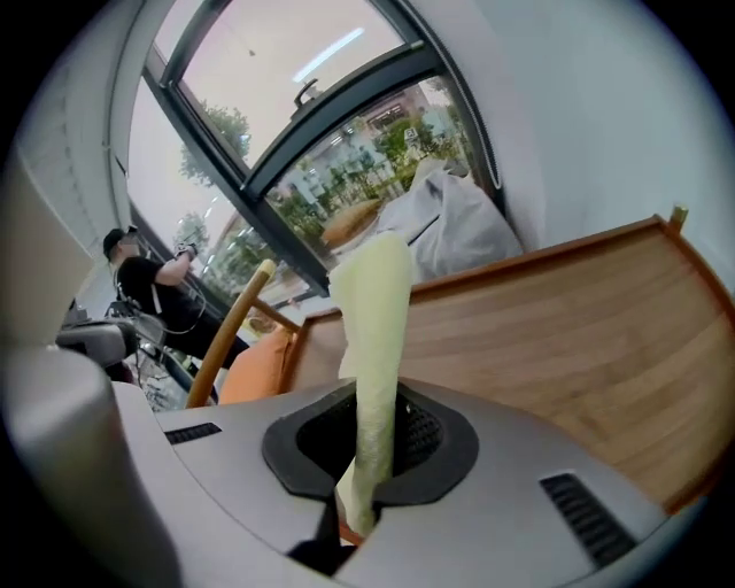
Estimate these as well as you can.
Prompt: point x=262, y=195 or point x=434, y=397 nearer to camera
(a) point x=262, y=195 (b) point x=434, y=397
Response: (b)

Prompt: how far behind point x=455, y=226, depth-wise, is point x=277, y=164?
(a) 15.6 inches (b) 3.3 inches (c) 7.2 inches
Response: (c)

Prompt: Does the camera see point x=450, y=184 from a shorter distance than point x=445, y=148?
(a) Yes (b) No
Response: (a)

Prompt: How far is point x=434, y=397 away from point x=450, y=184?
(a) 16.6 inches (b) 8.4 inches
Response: (a)

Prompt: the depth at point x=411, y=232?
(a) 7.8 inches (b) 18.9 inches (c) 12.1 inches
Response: (b)

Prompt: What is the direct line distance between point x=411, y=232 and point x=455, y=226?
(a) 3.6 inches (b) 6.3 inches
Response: (b)

